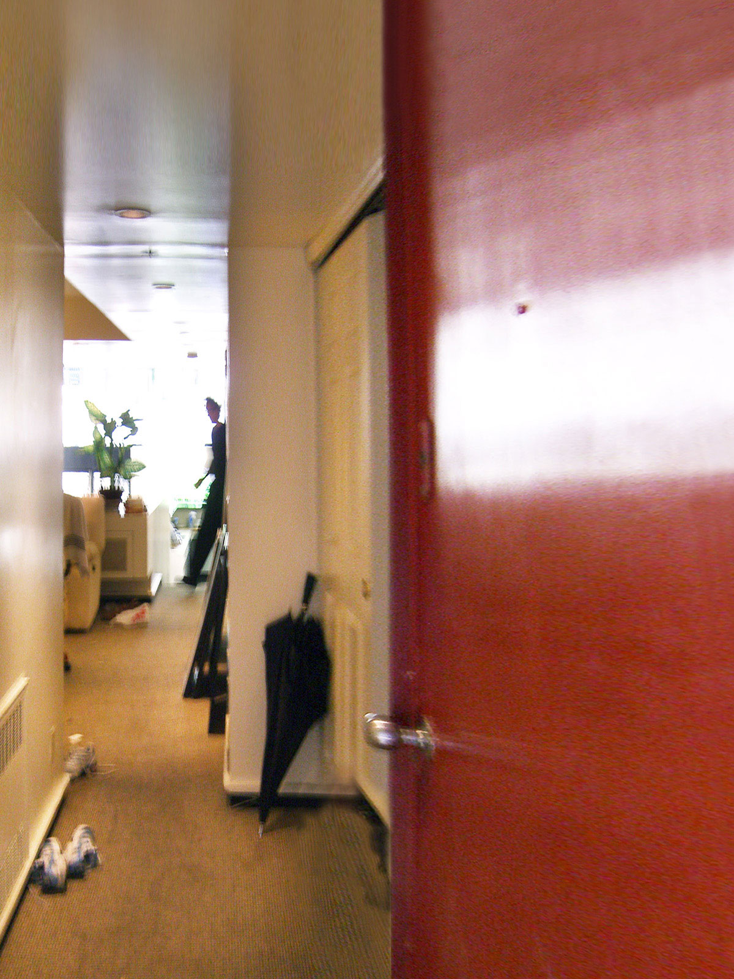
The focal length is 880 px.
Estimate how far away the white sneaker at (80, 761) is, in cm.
385.2
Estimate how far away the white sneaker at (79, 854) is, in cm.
309.2
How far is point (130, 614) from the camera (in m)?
6.74
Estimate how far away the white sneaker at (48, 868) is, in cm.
295.9
